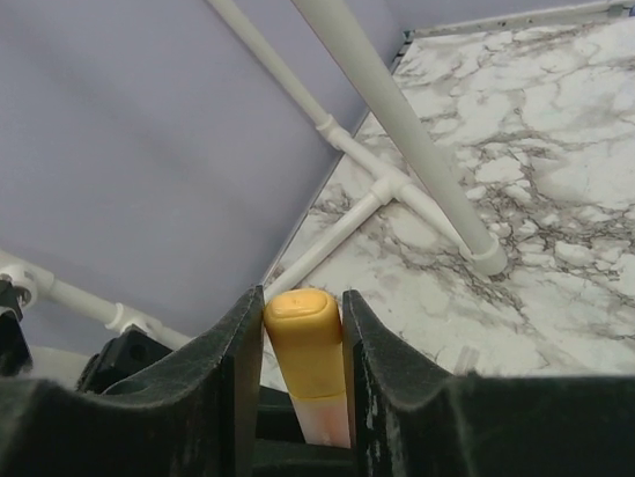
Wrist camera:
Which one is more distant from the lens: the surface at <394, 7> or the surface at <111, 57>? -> The surface at <394, 7>.
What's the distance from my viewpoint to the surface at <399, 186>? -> 0.596 m.
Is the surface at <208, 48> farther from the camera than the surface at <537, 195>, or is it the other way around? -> The surface at <208, 48>.
